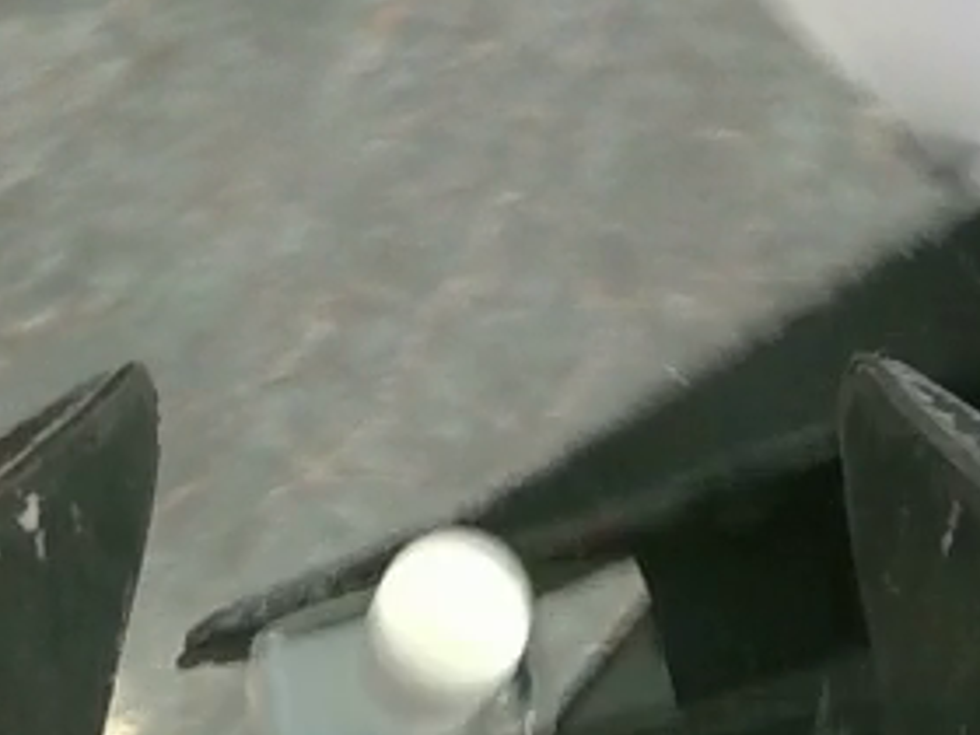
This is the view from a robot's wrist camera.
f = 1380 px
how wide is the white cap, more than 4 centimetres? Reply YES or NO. NO
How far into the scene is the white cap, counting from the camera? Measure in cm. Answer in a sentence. The camera is 13.4 centimetres from the white cap.
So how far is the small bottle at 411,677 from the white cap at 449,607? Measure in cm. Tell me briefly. Around 1.0 centimetres.
